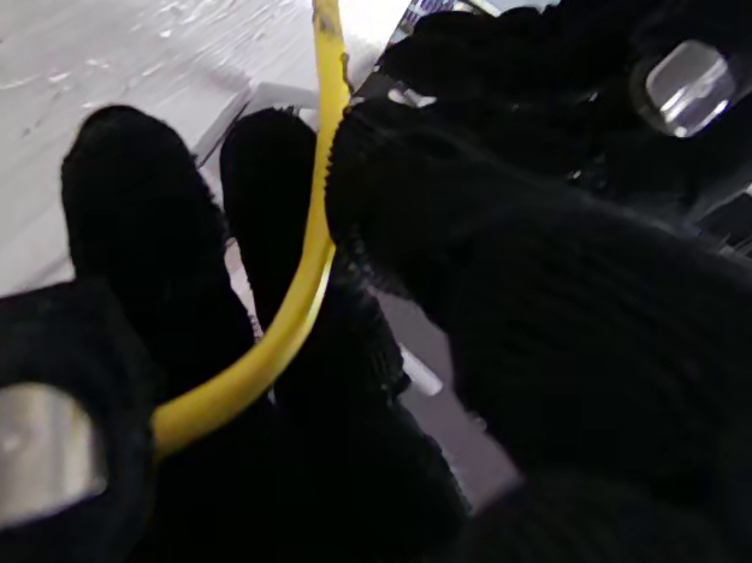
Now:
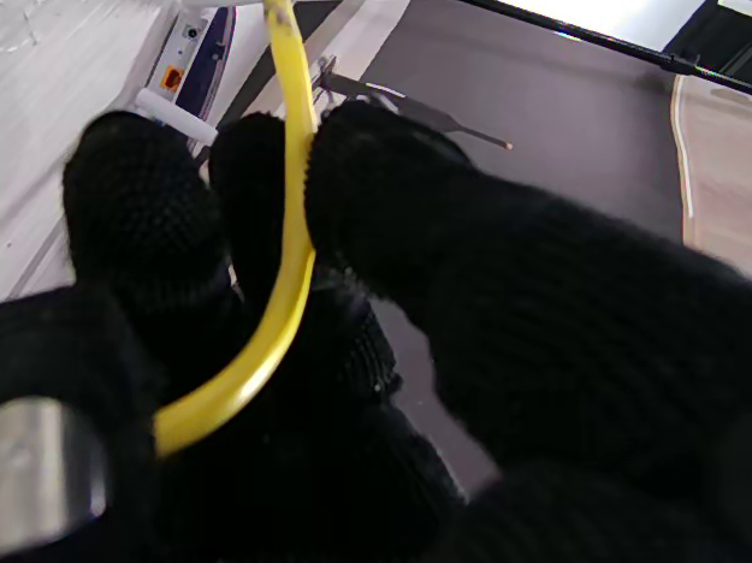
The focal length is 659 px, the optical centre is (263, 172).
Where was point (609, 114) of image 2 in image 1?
hidden
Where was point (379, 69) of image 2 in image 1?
hidden
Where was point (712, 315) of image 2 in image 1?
on the gripper
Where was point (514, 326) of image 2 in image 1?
on the gripper
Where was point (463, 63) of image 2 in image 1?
hidden
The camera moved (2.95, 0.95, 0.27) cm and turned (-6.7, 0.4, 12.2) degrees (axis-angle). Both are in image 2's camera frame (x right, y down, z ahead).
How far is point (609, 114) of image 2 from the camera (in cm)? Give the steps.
Match in image 1: hidden, so can't triangulate
Estimated depth ~ 92.8 cm
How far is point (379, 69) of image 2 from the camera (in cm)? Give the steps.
Match in image 1: hidden, so can't triangulate
Estimated depth ~ 92.3 cm
